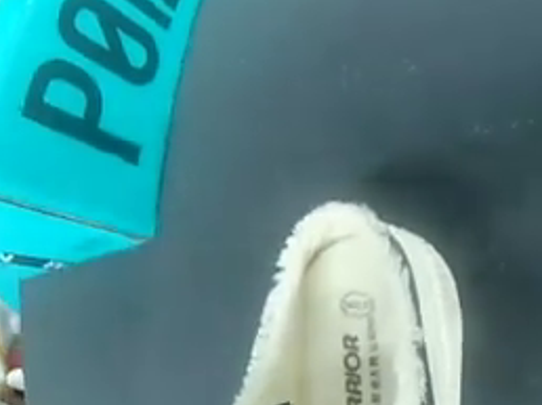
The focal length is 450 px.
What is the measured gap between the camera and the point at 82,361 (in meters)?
0.38

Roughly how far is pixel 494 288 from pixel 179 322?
21.1 centimetres

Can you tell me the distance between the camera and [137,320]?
333 millimetres

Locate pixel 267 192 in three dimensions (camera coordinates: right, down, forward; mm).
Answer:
(-2, -7, 282)

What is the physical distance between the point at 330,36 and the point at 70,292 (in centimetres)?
33.3

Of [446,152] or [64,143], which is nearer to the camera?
[446,152]

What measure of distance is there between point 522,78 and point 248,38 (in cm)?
21.7

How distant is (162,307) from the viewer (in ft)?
1.04

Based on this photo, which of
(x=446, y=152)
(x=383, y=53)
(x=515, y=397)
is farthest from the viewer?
(x=383, y=53)

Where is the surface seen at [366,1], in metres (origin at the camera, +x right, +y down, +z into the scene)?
(0.056, -0.142, 0.285)

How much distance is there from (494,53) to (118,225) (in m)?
0.26

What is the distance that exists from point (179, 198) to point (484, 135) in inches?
8.68

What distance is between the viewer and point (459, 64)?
0.23 metres

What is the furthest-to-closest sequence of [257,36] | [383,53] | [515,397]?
1. [257,36]
2. [383,53]
3. [515,397]

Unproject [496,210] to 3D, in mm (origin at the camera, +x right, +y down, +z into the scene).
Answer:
(107, 3, 193)

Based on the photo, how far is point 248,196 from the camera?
0.29 m

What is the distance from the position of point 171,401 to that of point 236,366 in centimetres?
7.2

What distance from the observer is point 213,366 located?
0.27m

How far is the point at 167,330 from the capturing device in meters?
0.31

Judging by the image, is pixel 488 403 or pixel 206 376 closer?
pixel 488 403

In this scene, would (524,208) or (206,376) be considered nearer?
(524,208)

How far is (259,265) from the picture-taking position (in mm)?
271

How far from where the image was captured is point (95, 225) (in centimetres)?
28.2
